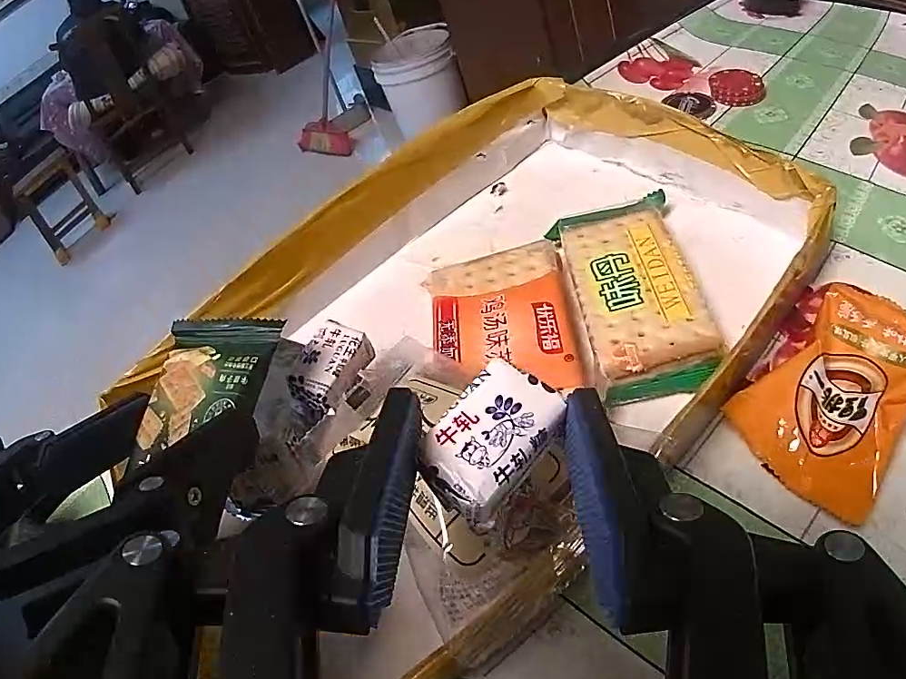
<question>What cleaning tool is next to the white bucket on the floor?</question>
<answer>Broom</answer>
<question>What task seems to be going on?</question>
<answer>Picking up or placing wrapped snacks</answer>
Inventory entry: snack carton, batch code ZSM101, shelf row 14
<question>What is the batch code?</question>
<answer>ZSM101</answer>
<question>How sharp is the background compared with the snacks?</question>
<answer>Somewhat softer and blurrier</answer>
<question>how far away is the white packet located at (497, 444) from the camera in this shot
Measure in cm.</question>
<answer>Approximately 11.1 cm.</answer>
